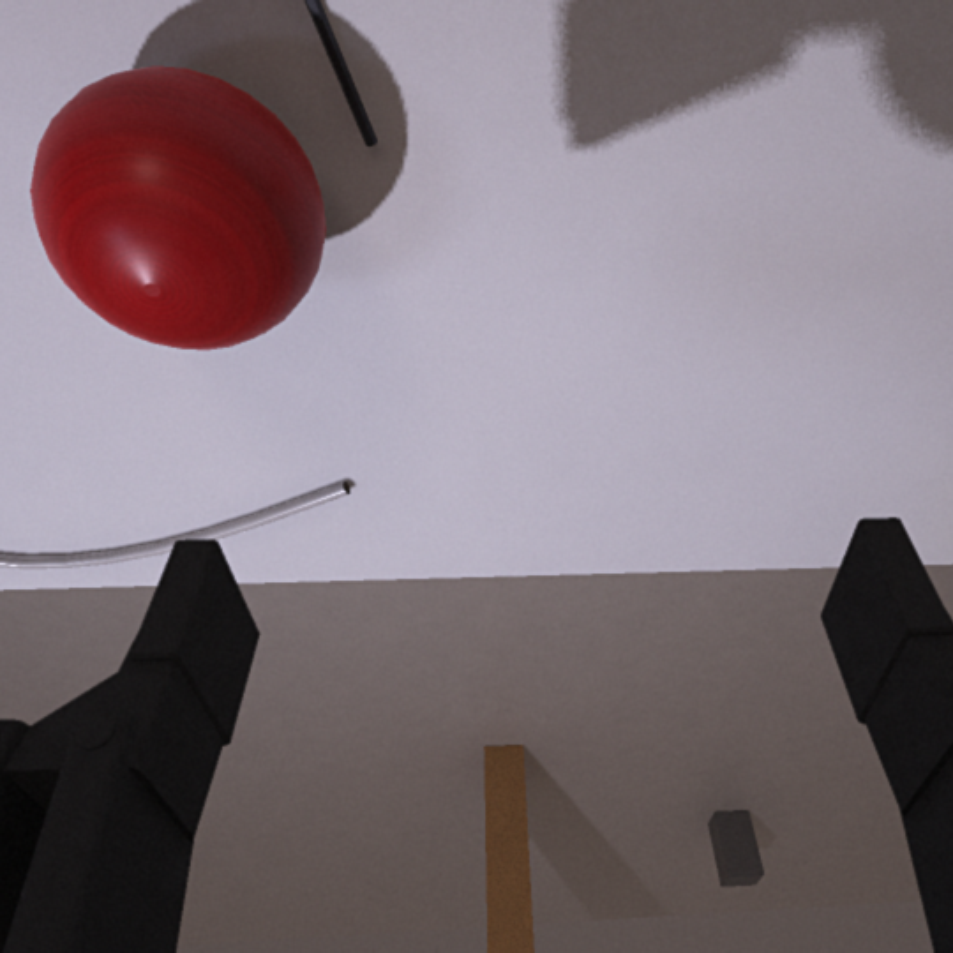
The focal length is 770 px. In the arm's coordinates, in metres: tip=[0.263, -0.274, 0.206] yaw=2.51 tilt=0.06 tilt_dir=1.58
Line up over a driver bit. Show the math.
Driver bit: at (341, 71)
Spot straight below the gripper: (508, 190)
Gap right in the picture: about -0.042 m
Gap up in the picture: about 0.035 m
Picture right, in the arm's axes = (cos(yaw), sin(yaw)) = (cos(2.51), sin(2.51)) = (-0.807, 0.590)
Picture up, in the arm's axes = (-sin(yaw), cos(yaw)) = (-0.590, -0.807)
Move = gap right * picture right + gap up * picture up = -0.042 * (-0.807, 0.590) + 0.035 * (-0.590, -0.807) = (0.013, -0.053) m
Target = tip + move = (0.263, -0.274) + (0.013, -0.053) = (0.276, -0.327) m
Distance to move = sqrt(0.013^2 + (-0.053)^2) = 0.055 m
Lined up already (within 0.02 m)? 0.055 >= 0.02, so no
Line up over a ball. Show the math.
Ball: at (179, 209)
Spot straight below the gripper: (508, 190)
Gap right in the picture: about -0.071 m
Gap up in the picture: about 0.028 m, ignoring height (the point only appears below the landing spot because of the viewpoint)
Picture right, in the arm's axes = (cos(yaw), sin(yaw)) = (cos(2.51), sin(2.51)) = (-0.807, 0.590)
Picture up, in the arm's axes = (-sin(yaw), cos(yaw)) = (-0.590, -0.807)
Move = gap right * picture right + gap up * picture up = -0.071 * (-0.807, 0.590) + 0.028 * (-0.590, -0.807) = (0.041, -0.064) m
Target = tip + move = (0.263, -0.274) + (0.041, -0.064) = (0.304, -0.338) m
Distance to move = sqrt(0.041^2 + (-0.064)^2) = 0.076 m
Lined up already (within 0.02 m)? 0.076 >= 0.02, so no
